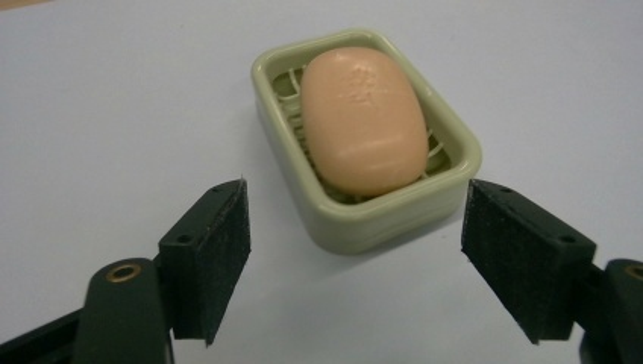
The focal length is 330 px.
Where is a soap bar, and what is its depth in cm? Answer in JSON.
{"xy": [364, 126], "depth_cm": 14.6}
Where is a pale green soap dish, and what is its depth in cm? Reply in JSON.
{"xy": [351, 223], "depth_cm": 13.4}
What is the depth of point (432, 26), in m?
0.255
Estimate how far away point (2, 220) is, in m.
0.171
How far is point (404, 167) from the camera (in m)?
0.143
